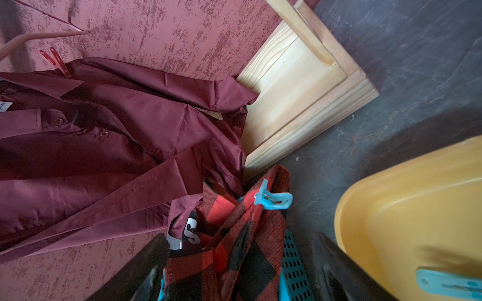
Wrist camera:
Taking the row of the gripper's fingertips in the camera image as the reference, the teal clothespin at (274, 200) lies above it.
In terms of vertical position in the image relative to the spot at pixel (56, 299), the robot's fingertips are further up.
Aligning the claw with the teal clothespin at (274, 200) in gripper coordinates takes 0.035 metres right and 0.033 metres down.
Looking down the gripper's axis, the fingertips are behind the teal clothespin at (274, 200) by 0.067 metres.
